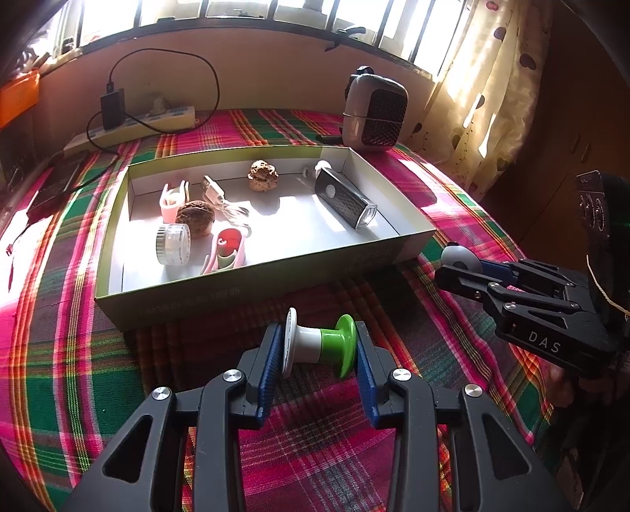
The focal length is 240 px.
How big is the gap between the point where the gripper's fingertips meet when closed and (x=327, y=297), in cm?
3.5

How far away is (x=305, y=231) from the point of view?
0.198m

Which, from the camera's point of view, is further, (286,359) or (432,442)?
(286,359)

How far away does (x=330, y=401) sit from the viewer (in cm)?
11.7

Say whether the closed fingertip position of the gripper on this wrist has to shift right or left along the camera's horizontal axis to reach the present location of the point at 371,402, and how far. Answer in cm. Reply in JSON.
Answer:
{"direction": "right", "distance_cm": 1.9}

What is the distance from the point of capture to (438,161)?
0.675 meters

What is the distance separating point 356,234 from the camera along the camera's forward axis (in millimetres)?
212

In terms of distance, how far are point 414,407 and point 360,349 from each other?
0.038 m

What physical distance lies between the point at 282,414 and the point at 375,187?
0.223m

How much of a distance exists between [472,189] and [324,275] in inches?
33.50

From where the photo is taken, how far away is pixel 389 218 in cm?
23.2

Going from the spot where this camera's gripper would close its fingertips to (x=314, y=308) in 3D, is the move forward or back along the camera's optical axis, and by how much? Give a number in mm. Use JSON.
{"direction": "forward", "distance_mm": 23}

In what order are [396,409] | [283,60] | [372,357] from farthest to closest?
[283,60], [372,357], [396,409]

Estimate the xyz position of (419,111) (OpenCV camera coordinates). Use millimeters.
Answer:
(337, -507, 615)

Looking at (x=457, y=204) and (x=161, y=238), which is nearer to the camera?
(x=161, y=238)

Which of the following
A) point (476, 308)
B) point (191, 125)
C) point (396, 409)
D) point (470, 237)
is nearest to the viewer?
point (396, 409)

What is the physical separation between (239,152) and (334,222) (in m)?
0.115

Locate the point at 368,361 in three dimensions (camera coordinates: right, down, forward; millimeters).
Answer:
(20, 36, 87)

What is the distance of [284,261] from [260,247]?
0.057 metres

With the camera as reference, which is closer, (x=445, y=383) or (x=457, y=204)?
(x=445, y=383)

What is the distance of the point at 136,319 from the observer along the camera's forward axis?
0.347 ft

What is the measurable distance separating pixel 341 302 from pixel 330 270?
2.3 centimetres

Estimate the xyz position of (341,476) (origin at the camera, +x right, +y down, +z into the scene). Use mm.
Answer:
(13, 106, 89)

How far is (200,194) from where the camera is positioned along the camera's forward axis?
200 mm

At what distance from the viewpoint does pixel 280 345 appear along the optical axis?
0.342 feet

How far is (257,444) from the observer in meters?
0.093

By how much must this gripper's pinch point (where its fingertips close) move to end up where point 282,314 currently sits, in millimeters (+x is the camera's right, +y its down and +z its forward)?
(-20, -6, 16)
